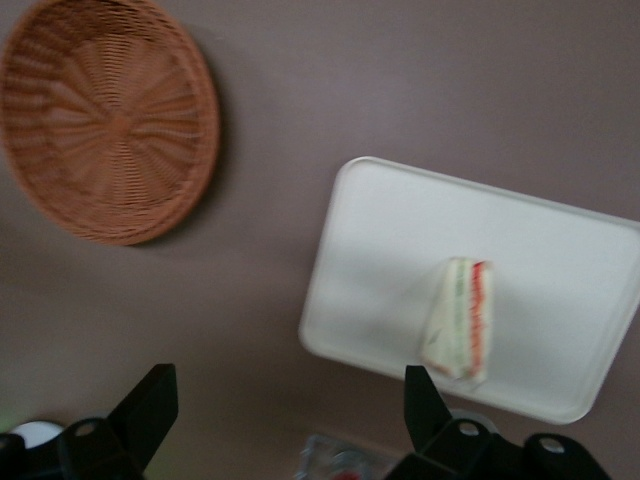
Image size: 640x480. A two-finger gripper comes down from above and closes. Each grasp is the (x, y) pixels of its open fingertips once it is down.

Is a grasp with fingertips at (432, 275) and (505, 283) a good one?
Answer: No

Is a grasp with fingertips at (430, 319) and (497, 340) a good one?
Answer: Yes

